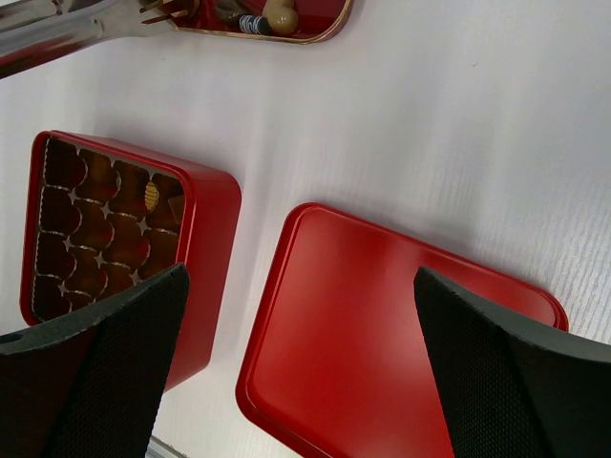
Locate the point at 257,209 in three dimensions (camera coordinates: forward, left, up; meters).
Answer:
(0.294, 0.039, 0.015)

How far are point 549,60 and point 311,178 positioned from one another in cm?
15.8

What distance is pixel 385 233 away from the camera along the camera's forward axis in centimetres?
25.0

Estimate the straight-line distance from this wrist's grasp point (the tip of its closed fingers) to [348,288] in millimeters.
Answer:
122

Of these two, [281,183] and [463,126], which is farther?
[281,183]

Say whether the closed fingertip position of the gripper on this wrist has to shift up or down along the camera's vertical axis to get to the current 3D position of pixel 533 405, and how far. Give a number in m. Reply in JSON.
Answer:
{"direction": "down", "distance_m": 0.017}

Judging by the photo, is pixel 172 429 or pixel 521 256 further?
pixel 172 429

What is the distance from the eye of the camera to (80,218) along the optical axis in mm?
324

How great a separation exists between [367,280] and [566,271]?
0.117m

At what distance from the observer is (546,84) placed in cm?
20.6

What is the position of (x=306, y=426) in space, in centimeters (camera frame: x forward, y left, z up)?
(28.9, 0.0, -15.5)

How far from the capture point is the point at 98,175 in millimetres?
312

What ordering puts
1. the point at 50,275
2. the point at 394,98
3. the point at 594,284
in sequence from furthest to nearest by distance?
the point at 50,275
the point at 394,98
the point at 594,284

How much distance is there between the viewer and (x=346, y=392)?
0.272m

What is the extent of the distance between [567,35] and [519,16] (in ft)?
0.089

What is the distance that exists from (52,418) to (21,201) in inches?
18.44

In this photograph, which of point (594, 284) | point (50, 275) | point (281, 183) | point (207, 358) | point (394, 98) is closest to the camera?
point (594, 284)

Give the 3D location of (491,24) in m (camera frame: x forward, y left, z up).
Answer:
(0.215, -0.107, 0.119)

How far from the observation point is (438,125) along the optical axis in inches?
9.13

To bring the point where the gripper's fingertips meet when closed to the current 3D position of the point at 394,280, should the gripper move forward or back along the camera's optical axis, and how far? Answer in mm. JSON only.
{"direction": "forward", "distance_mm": 100}

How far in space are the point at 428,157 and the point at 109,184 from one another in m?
0.252

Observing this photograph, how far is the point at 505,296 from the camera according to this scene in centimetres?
22.0

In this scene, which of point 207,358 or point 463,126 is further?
point 207,358

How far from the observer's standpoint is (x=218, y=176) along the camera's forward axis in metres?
0.286

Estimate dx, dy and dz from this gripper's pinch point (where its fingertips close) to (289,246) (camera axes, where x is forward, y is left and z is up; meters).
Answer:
(0.131, 0.010, 0.004)

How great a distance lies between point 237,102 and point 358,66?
3.95 inches

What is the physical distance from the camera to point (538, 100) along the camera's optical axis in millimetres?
208
